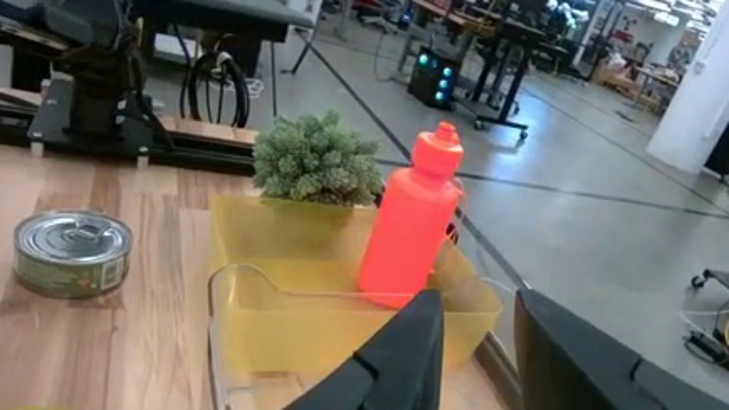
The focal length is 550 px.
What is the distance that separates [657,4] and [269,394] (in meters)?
6.652

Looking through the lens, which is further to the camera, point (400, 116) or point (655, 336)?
point (400, 116)

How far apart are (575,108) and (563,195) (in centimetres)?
290.0

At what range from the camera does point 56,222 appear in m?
0.498

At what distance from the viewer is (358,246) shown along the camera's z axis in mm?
623

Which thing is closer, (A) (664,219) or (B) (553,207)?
(B) (553,207)

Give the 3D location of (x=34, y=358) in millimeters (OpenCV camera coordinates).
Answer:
(-230, 108, 409)

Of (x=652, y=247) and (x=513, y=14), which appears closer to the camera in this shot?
(x=652, y=247)

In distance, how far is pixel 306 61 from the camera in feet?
16.729

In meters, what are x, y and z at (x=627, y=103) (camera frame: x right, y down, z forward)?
(3.150, -1.223, 6.259)

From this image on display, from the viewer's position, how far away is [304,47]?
520.3 centimetres

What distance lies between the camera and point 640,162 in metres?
5.594

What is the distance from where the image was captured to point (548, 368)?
0.262 feet

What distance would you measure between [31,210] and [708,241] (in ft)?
14.798

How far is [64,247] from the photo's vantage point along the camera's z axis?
0.473 metres

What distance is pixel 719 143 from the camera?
548.3cm

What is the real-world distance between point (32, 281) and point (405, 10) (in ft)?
20.078

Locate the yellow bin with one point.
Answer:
(343,308)
